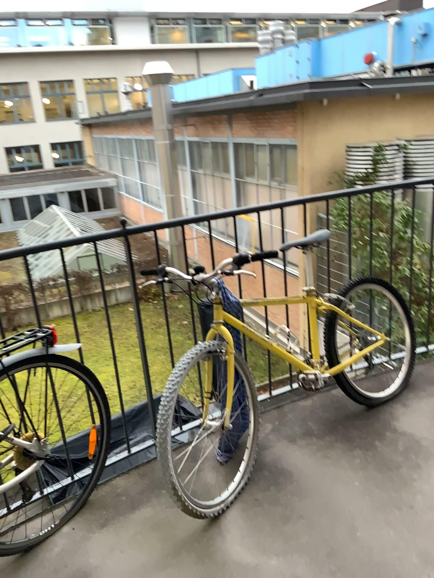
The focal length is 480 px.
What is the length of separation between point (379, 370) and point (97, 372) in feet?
4.89

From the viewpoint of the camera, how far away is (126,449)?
2021mm

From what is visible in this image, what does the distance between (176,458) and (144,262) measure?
2.65 ft

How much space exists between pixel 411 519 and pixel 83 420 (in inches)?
48.1

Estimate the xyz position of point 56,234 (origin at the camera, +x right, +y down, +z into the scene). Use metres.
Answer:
(-0.59, -0.18, 1.77)

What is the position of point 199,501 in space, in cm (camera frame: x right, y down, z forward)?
(-6, 80, 176)

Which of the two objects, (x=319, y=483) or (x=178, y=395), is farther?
(x=178, y=395)

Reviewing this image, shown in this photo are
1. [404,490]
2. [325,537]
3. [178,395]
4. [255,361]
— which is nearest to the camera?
[325,537]

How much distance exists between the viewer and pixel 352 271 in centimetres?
241

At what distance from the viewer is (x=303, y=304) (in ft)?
7.21

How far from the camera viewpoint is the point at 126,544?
167 cm

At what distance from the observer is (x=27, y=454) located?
1691mm

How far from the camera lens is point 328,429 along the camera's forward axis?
2.17 metres

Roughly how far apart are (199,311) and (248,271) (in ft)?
0.91

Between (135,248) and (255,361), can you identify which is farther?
(255,361)

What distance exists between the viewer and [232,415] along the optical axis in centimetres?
206

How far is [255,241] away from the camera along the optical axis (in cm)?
227

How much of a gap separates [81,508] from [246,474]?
2.13ft

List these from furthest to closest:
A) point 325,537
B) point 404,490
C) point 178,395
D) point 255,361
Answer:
point 178,395
point 255,361
point 404,490
point 325,537

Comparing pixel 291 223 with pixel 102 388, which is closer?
pixel 102 388

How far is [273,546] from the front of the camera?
1.62 metres

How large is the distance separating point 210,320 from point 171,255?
318 mm

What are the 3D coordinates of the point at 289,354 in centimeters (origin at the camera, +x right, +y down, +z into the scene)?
(32, 31, 210)
